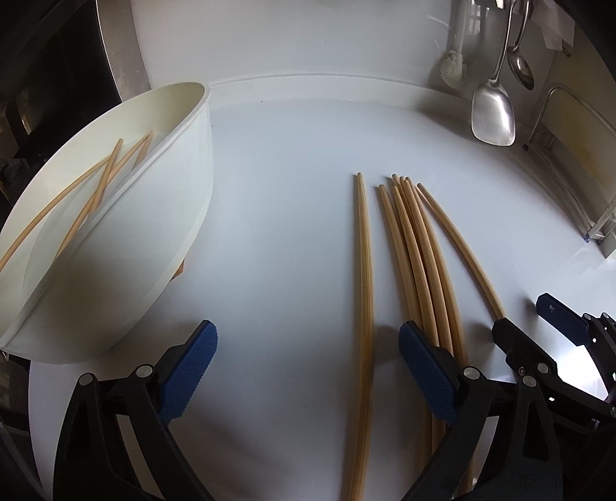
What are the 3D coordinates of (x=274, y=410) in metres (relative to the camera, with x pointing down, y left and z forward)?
(0.073, 0.016, 0.095)

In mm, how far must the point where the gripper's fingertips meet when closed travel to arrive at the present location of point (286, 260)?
37

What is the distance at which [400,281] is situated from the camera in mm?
132

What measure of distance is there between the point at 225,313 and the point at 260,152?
158 mm

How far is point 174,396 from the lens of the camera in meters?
0.064

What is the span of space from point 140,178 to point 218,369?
97 mm

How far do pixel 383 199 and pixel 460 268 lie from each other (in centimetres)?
7.6

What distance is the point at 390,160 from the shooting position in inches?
7.86

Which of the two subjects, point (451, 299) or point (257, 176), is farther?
point (257, 176)

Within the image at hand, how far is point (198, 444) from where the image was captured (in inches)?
3.22

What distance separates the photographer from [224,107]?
292mm

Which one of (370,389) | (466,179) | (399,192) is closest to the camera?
(370,389)

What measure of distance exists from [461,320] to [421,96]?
12.90 inches

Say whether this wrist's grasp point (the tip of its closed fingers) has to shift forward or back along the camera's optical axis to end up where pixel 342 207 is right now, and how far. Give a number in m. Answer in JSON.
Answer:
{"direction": "forward", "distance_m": 0.035}

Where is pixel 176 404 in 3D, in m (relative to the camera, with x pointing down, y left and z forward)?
(0.053, 0.047, 0.063)

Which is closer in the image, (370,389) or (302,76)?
(370,389)

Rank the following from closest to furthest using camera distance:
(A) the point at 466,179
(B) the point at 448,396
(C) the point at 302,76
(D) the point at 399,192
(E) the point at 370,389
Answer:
(B) the point at 448,396
(E) the point at 370,389
(D) the point at 399,192
(A) the point at 466,179
(C) the point at 302,76

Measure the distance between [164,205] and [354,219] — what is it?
118 millimetres

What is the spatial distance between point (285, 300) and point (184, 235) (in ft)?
0.226

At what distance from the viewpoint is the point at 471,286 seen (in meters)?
0.128

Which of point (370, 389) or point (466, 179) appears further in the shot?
point (466, 179)

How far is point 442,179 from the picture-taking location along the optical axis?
0.614ft

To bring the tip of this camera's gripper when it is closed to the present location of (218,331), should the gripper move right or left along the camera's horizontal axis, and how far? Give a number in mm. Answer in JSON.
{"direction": "left", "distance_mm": 49}

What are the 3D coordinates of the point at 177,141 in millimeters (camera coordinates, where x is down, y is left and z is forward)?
(-53, 59, 86)

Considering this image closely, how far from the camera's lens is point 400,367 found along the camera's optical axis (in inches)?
4.15

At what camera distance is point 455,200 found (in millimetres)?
172

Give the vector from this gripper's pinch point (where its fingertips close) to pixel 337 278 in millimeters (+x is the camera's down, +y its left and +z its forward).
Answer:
(-23, -17, 4)
